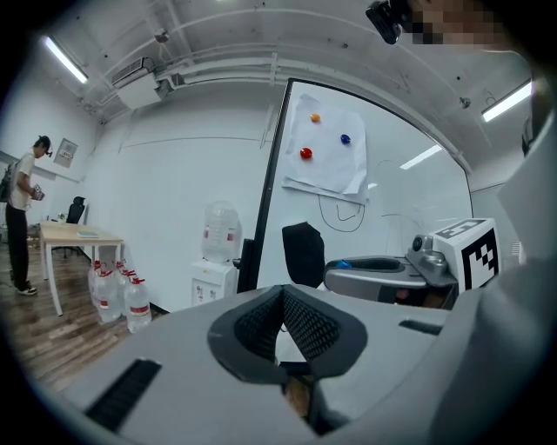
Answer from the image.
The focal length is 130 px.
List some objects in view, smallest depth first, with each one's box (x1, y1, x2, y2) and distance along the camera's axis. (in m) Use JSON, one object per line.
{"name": "red round magnet", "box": [300, 148, 312, 160], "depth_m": 0.289}
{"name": "white paper sheet", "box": [283, 95, 366, 203], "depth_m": 0.307}
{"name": "clear water jug", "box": [202, 201, 238, 263], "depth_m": 0.977}

